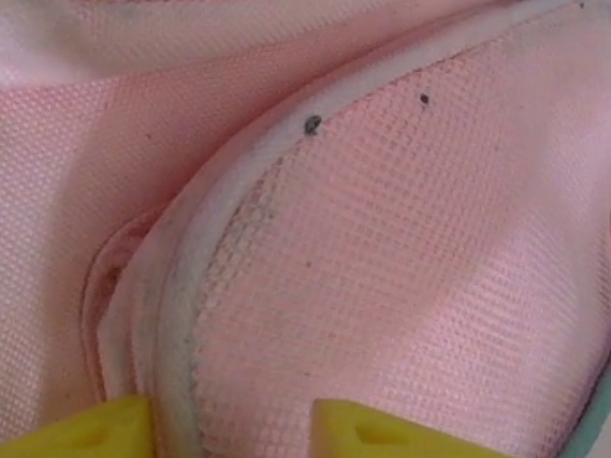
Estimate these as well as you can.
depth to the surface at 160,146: 4.5 inches
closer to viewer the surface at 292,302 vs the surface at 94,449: the surface at 94,449
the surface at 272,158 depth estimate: 4.3 inches
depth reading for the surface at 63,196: 4.0 inches
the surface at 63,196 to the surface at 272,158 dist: 1.3 inches
